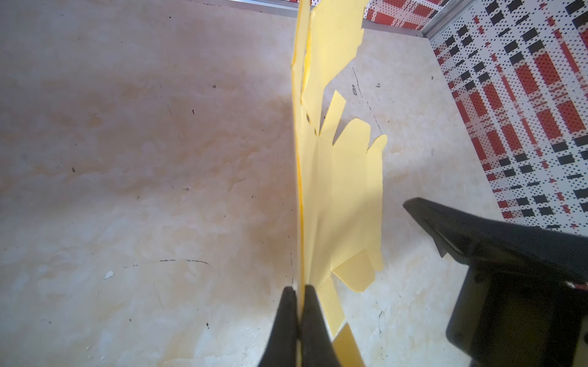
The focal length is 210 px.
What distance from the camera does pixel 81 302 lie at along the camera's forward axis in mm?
185

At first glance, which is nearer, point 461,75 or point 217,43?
point 217,43

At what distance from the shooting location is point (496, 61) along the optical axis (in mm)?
544

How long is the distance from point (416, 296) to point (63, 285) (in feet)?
1.492

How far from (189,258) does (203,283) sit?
0.030 meters

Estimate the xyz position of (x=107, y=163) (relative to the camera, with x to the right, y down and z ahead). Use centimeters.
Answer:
(-19.9, -1.7, 21.5)

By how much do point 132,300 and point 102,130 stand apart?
167 mm

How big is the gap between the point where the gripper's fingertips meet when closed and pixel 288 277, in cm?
18.7

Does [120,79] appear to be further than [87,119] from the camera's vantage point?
Yes

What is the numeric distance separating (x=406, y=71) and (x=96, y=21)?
0.576 meters

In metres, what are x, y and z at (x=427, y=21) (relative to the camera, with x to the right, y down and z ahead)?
(0.378, -0.438, 0.607)

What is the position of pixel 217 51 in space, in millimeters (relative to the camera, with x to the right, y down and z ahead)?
(-118, -176, 301)

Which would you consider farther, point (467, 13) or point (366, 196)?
point (467, 13)

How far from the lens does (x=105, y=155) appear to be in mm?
216

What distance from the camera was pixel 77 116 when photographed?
0.702 feet

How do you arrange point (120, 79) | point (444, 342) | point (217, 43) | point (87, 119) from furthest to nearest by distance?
point (444, 342), point (217, 43), point (120, 79), point (87, 119)

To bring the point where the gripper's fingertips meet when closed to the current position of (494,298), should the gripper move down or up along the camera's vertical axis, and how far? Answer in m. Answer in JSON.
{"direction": "down", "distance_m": 0.019}

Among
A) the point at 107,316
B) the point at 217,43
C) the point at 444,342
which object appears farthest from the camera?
the point at 444,342

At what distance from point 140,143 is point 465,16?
0.826 metres

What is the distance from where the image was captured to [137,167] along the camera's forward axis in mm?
226

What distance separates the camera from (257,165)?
286 millimetres

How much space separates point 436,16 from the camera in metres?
0.596

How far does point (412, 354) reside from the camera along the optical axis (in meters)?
0.324

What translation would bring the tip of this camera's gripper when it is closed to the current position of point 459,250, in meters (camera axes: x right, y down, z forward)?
(0.108, -0.007, 0.044)

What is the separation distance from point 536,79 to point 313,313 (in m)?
0.756

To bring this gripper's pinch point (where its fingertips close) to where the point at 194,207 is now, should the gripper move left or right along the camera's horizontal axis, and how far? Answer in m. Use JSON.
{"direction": "left", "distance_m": 0.120}

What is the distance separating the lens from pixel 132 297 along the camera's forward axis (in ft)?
0.655
